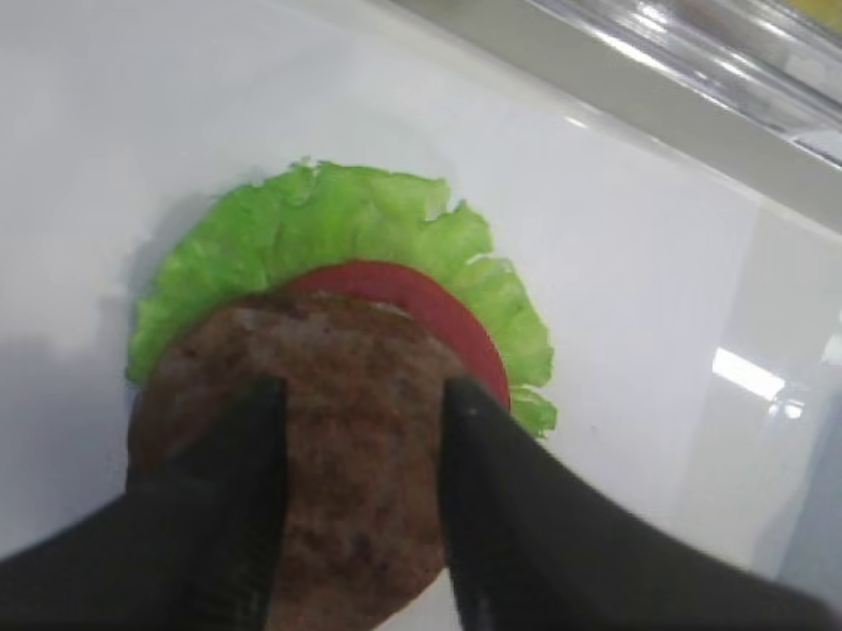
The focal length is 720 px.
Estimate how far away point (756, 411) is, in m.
0.243
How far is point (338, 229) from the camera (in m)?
0.188
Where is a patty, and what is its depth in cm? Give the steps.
Location: (363, 369)
Edges: (214, 312), (431, 581)
Span in the image = sqrt((431 - 214)**2 + (581 - 312)**2) = 346 px
Physical span ~ 7.1 cm
Distance from the camera = focal length * physical span / span in the image = 720 * 7.1 / 346 = 14.8 cm
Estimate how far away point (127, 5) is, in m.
0.204
